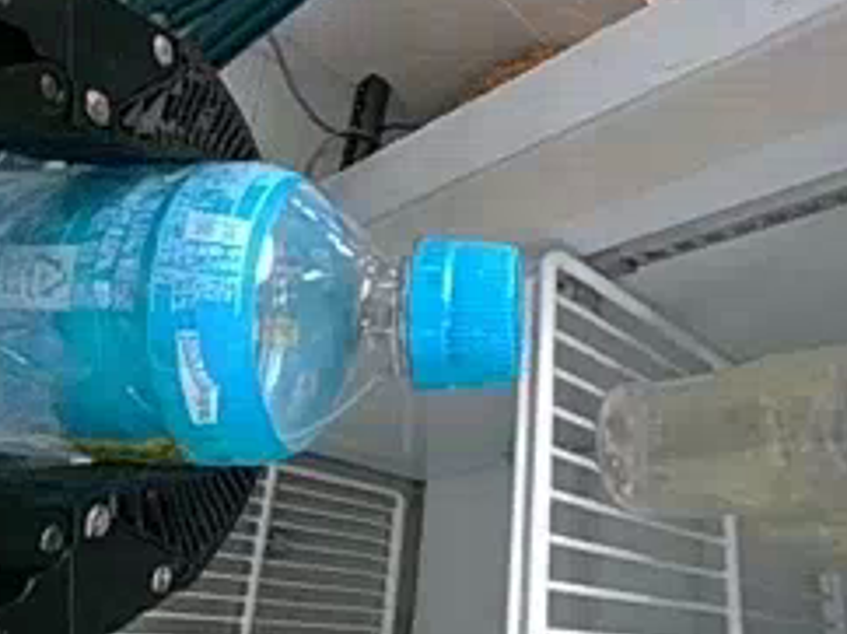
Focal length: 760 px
[request] Please work out how wide the cap at [463, 313] is. Give it in cm. Roughly is fine. Say it as you would aloud.
[reply] Two centimetres.
[request] Need depth of the blue-capped bottle from the camera. Give it in cm. Roughly is fine. Say it as you would aloud.
[reply] Fourteen centimetres.
[request] I want to know how far the cap at [463, 313] is from the blue-capped bottle at [134, 317]. Give it in cm. Roughly is fine. Say it as you would aloud.
[reply] Six centimetres.
